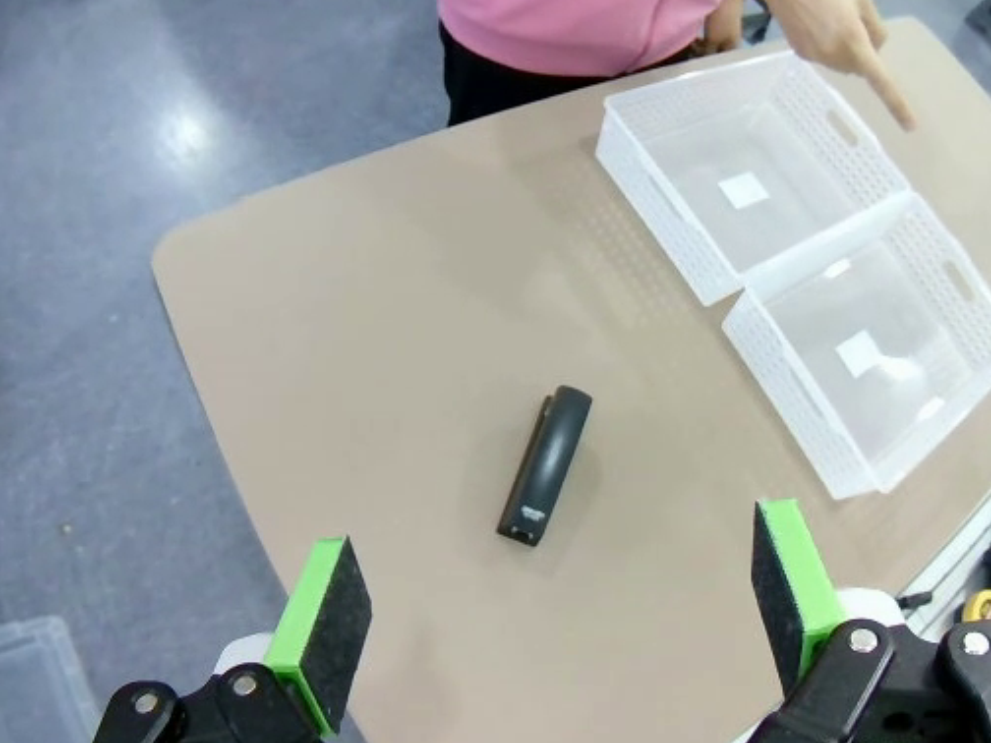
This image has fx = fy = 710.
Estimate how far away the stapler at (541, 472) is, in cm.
52.3
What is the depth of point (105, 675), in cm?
113.5
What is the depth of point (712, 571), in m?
0.539
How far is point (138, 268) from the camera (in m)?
1.525
